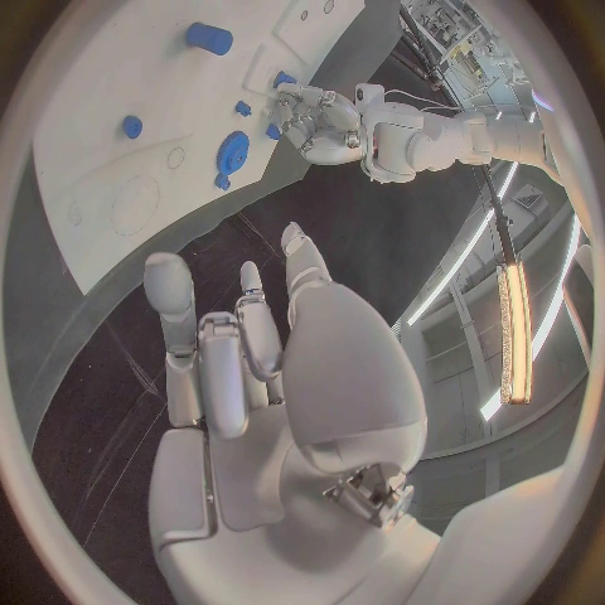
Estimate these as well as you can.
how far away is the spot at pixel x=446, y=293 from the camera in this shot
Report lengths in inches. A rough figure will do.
about 82 in
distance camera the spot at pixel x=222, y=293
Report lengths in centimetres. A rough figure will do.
about 75 cm
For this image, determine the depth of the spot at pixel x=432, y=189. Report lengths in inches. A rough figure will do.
about 33 in
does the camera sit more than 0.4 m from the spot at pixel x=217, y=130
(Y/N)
N
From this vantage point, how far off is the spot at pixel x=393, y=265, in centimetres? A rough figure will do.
about 106 cm
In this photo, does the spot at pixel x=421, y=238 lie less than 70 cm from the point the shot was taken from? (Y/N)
N
